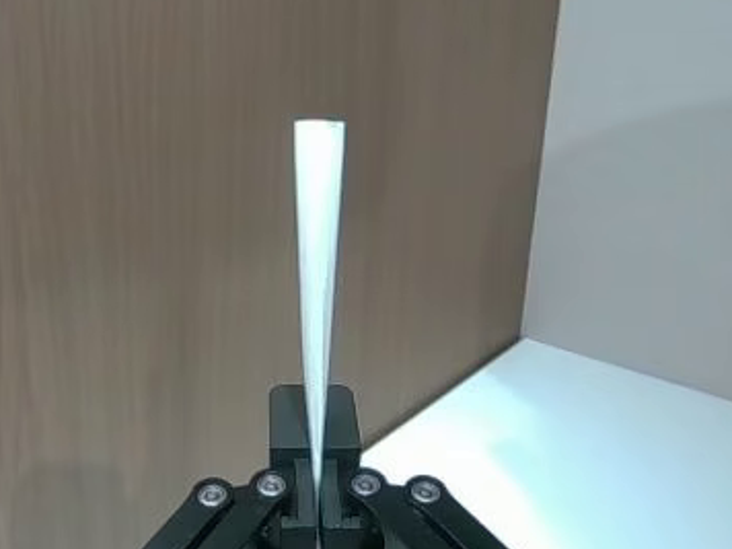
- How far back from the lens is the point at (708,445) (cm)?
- 69.1 centimeters
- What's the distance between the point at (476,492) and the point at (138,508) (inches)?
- 10.4 inches
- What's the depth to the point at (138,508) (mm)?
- 436 millimeters
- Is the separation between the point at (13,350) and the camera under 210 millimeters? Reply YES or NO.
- NO
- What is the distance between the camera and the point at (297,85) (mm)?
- 443 millimeters
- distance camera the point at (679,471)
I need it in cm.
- 65.2 centimeters
